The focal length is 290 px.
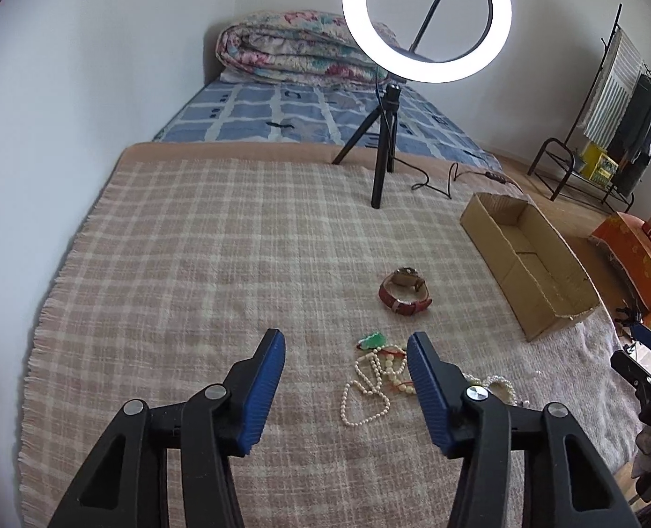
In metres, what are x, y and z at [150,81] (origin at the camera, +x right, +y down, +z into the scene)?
(-0.411, -0.416, 0.473)

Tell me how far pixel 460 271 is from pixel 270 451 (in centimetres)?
33.8

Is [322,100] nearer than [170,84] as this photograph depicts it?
No

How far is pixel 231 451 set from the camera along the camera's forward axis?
0.206 feet

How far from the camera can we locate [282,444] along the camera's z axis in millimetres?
215

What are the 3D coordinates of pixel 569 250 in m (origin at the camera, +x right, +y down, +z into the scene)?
(0.433, -0.024, 0.380)

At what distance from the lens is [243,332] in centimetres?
27.9

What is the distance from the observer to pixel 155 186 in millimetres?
410

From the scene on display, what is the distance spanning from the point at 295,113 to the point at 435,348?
70.3cm

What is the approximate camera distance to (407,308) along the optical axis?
31.5cm

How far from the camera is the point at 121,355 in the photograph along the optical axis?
0.757 feet

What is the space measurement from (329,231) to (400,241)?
10.6cm

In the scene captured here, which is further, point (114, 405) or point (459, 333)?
point (459, 333)

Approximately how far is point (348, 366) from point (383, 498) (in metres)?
0.14

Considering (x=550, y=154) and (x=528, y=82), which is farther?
(x=550, y=154)

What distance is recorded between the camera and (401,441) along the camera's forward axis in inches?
8.94

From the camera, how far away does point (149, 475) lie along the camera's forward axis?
4.7cm

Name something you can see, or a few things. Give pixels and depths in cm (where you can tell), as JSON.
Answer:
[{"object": "folded floral quilt", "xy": [291, 47], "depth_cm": 86.1}, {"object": "orange-covered stand", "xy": [642, 258]}, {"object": "checked blanket", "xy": [192, 258], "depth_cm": 32.7}, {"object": "clothes rack", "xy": [618, 109]}]
